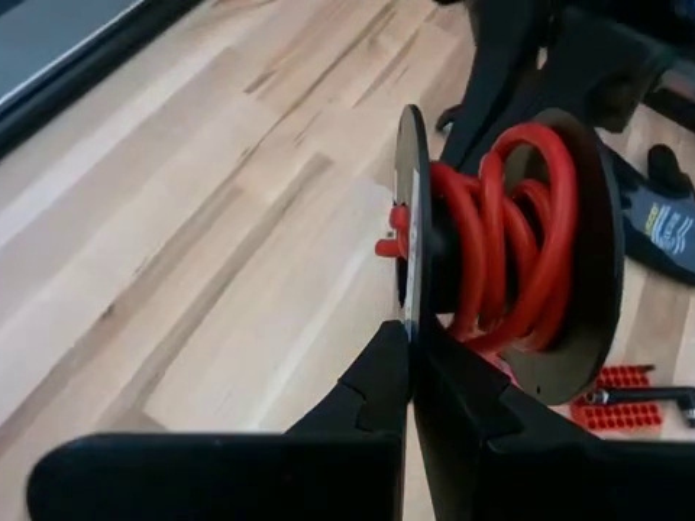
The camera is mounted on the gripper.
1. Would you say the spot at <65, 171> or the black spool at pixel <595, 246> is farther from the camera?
the spot at <65, 171>
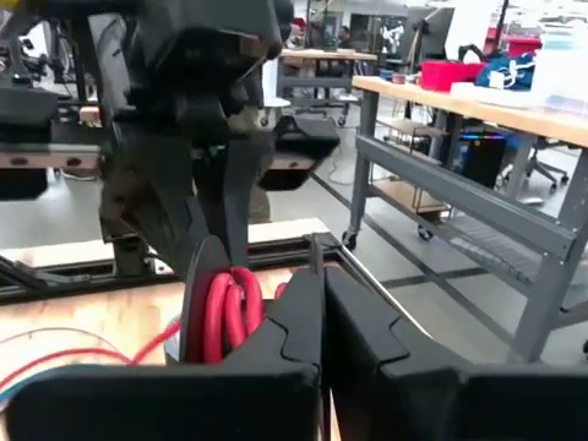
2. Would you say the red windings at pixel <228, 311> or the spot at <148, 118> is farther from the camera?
the spot at <148, 118>
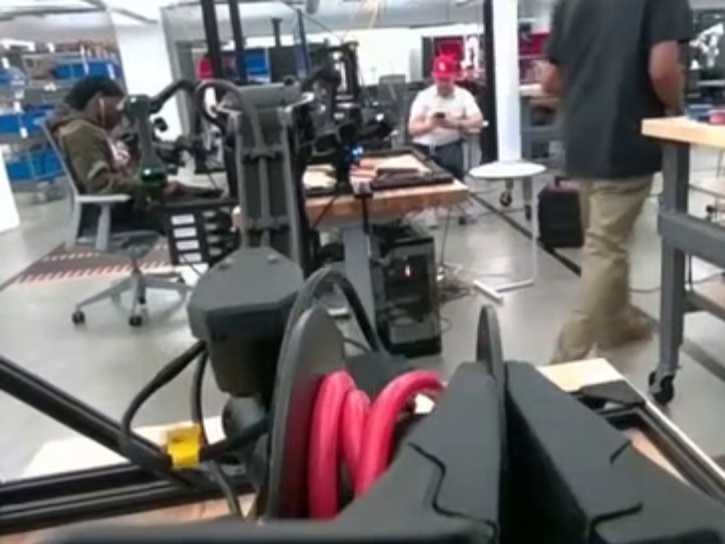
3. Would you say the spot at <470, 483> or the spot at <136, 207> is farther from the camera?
the spot at <136, 207>
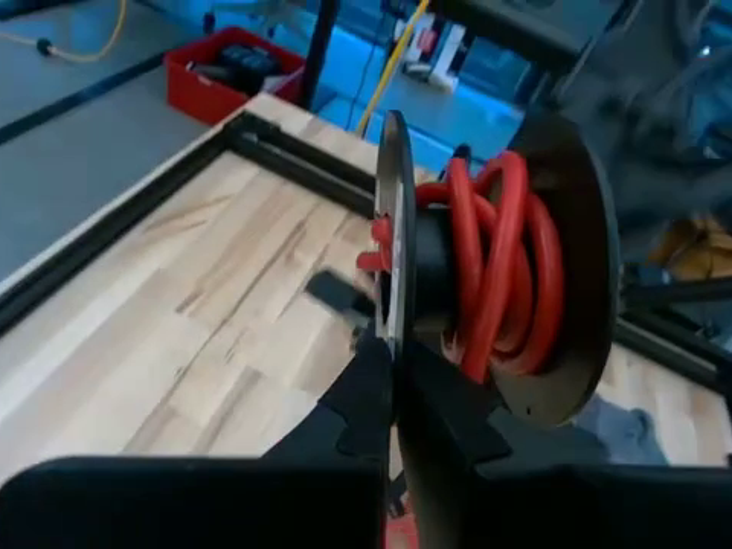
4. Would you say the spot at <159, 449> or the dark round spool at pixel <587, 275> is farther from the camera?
the spot at <159, 449>
